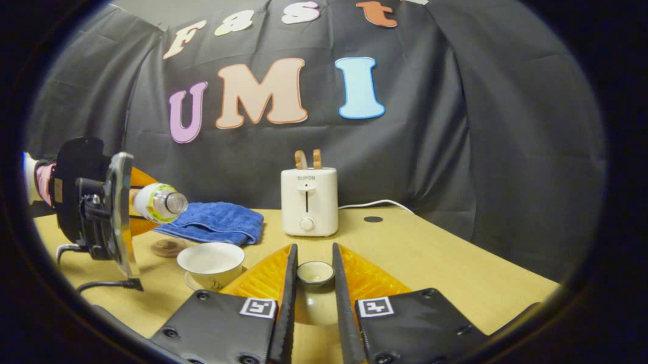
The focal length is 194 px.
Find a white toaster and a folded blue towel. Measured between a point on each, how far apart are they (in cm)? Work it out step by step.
White toaster: pixel (309, 201), depth ~ 45.0 cm
Folded blue towel: pixel (213, 223), depth ~ 41.4 cm
Offset in the image plane ~ 24.8 cm
Depth offset = 45.0 - 41.4 = 3.6 cm
Total distance = sqrt(offset in the image plane**2 + depth offset**2) = sqrt(24.8**2 + 3.6**2) = 25.1 cm
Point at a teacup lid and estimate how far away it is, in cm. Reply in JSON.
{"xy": [315, 275], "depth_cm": 11.5}
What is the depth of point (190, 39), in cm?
78.2
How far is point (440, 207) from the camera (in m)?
0.76
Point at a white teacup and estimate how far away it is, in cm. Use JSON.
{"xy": [211, 260], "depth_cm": 19.6}
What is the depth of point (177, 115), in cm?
80.7
